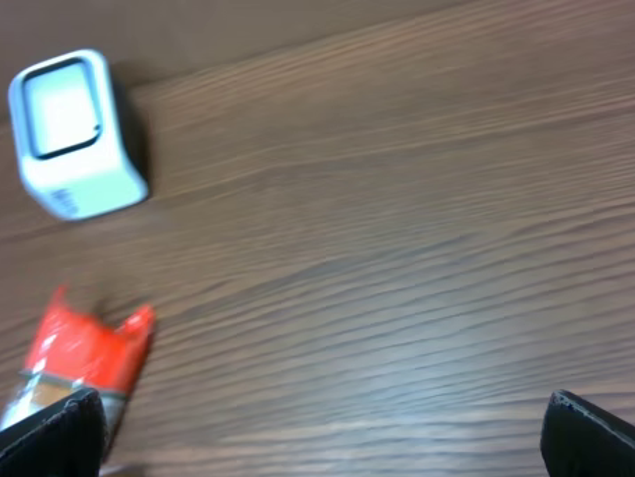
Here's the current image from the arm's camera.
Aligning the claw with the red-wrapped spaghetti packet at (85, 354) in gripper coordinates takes 0.17 m to the left and 0.13 m down.
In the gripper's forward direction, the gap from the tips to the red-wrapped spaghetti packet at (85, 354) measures 0.18 m.
